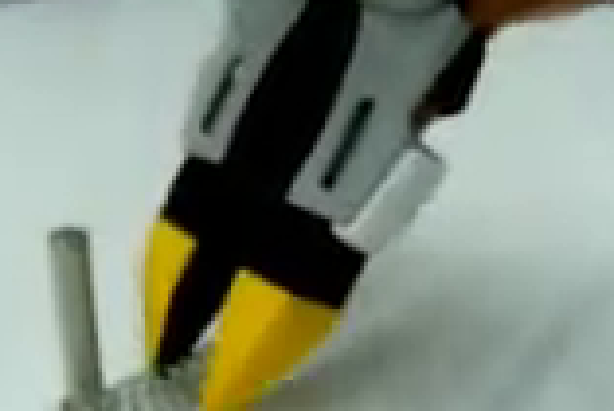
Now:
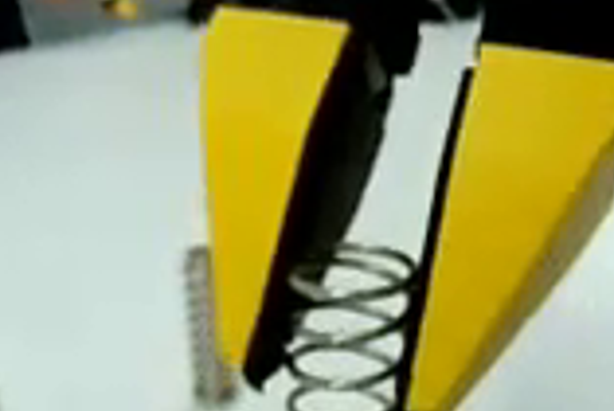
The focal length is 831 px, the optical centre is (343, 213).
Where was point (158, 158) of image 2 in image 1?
hidden
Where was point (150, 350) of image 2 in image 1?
hidden
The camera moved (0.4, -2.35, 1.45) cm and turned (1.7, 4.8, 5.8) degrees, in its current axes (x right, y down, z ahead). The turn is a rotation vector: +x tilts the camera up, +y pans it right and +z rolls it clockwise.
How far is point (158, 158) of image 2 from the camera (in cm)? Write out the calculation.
In image 1: hidden, so can't triangulate
Estimated depth ≈ 61.5 cm
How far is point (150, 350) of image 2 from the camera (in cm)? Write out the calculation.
In image 1: hidden, so can't triangulate
Estimated depth ≈ 33.2 cm
